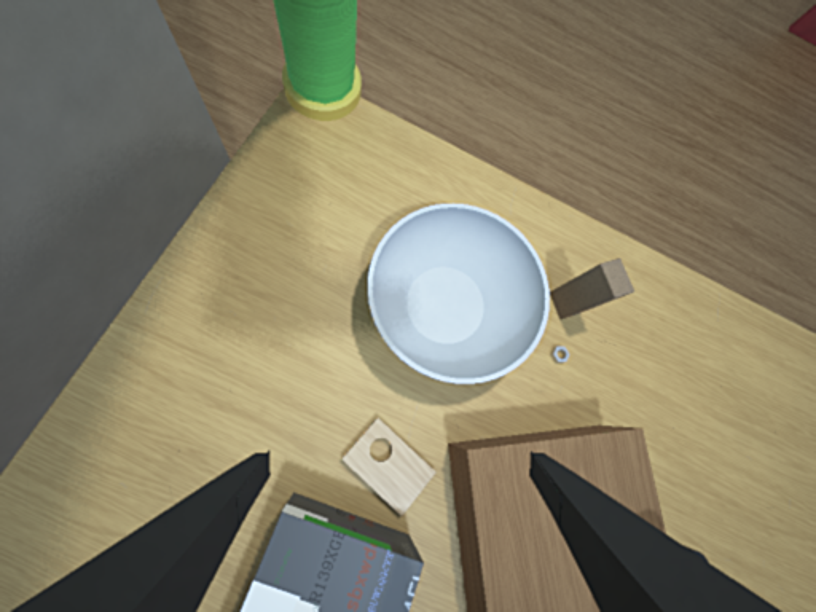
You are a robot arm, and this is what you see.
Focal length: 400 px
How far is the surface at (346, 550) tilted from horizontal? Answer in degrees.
0
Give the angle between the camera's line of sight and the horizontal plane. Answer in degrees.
73
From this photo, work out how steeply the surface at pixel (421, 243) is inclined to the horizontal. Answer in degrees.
49
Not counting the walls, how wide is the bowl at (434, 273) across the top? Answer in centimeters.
16.6
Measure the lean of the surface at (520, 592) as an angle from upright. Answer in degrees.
90
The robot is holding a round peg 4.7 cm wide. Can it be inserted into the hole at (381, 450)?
No.
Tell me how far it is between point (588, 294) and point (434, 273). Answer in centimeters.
15.8
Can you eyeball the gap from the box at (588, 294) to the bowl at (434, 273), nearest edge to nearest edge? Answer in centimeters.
3.7
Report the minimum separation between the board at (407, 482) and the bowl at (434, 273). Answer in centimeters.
6.3
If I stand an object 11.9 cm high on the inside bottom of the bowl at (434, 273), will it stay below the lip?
No.
